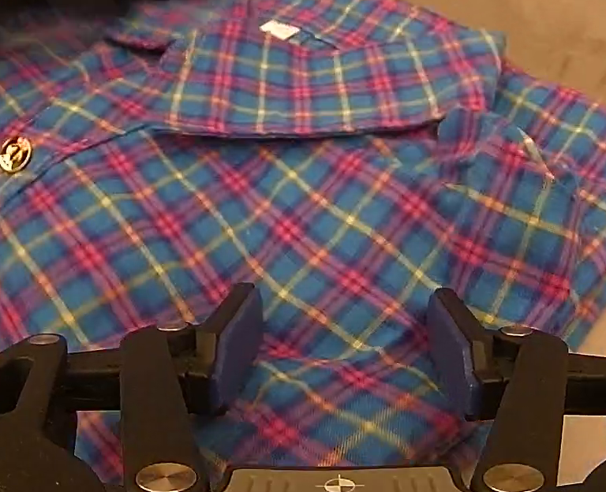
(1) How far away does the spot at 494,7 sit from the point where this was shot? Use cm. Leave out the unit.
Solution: 26.7
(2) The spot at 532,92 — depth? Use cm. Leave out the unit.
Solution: 20.3
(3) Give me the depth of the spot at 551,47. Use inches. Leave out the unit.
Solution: 9.7
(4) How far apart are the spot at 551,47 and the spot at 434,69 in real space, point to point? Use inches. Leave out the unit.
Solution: 3.2
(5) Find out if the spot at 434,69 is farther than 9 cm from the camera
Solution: Yes
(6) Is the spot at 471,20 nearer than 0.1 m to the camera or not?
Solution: No
